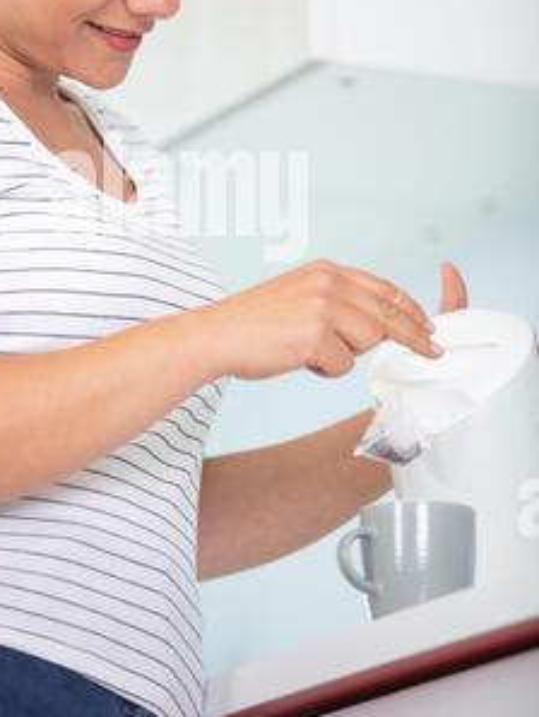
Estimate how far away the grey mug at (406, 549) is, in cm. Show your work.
Edges: (336, 556), (476, 556)
Physical size ≈ 9.6 cm
Size in the image = 476 - 336 = 140 px
Focal length ≈ 3310 px
Depth = focal length × physical size / size in the image = 3310 × 9.6 / 140 = 227.0 cm
